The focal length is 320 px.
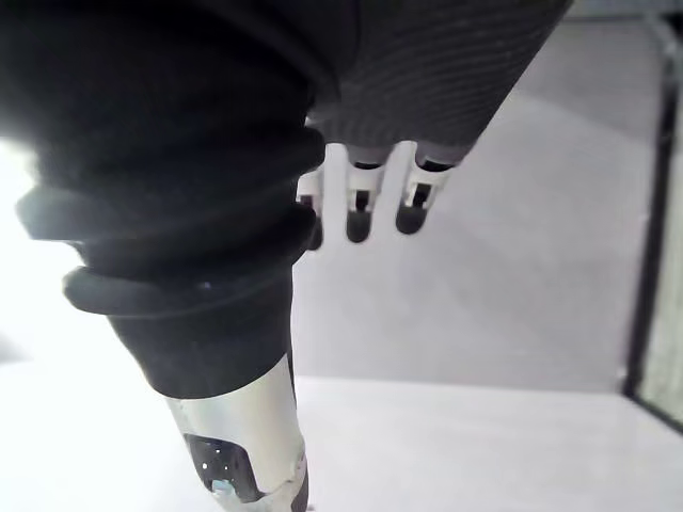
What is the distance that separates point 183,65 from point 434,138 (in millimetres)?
59

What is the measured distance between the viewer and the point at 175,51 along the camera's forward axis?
36 millimetres

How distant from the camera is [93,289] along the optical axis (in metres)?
0.050

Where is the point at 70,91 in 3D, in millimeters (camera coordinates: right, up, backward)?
(-28, 19, -35)

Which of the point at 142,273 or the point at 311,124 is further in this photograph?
the point at 311,124

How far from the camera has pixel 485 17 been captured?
0.064 metres

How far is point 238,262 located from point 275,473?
0.086m

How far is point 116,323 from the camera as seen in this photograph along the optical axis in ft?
0.202

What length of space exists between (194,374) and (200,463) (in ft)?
0.170

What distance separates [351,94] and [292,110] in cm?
2.0

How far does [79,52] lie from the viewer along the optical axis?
0.033 m

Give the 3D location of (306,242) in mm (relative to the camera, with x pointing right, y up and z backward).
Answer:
(-5, 5, -66)

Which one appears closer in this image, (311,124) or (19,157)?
(19,157)

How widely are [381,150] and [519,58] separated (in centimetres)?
3.8

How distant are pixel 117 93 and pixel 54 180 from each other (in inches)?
0.61

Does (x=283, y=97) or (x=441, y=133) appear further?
(x=441, y=133)

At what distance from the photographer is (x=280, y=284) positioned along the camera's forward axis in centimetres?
6.4

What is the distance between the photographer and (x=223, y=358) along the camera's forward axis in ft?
0.218

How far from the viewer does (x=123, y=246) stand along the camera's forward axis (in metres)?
0.048

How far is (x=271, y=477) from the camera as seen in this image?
103 mm

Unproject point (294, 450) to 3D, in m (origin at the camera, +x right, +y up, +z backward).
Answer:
(-0.013, -0.062, -0.110)
